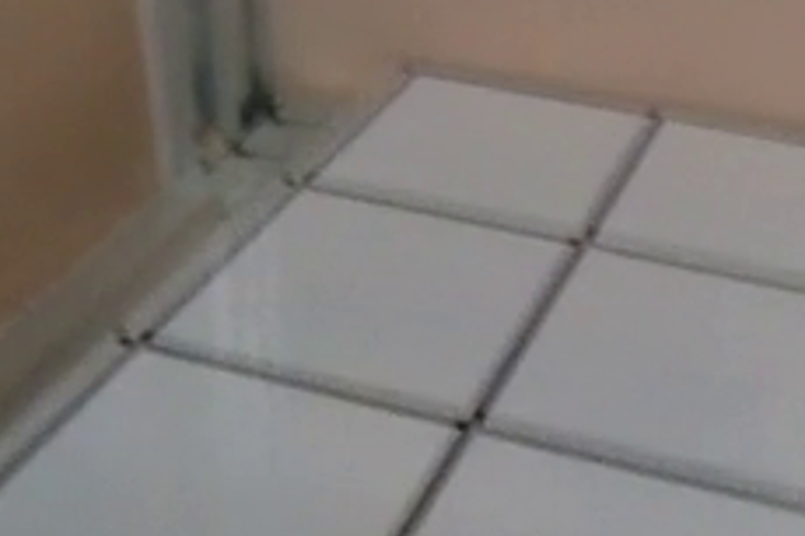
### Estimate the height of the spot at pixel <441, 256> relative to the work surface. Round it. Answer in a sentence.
It's 0 inches up.

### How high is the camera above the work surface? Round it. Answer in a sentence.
It's 9 inches up.

